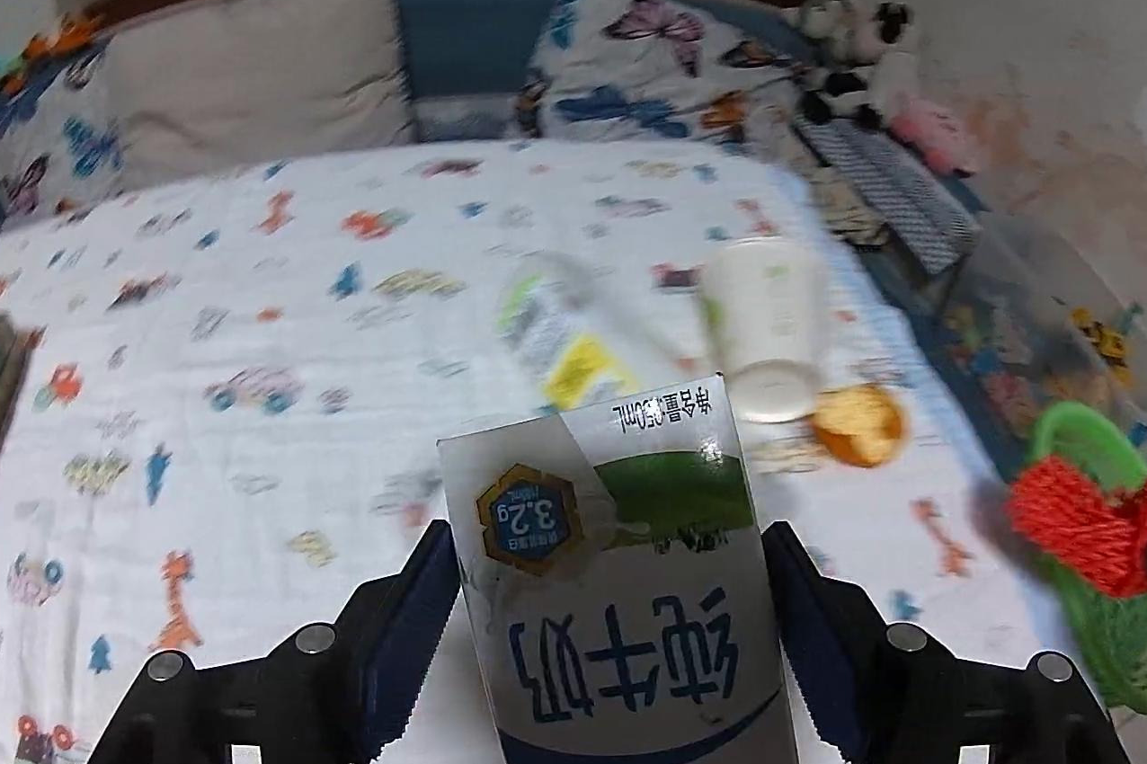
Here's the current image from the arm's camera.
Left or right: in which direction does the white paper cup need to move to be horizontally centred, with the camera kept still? left
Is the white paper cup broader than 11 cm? no
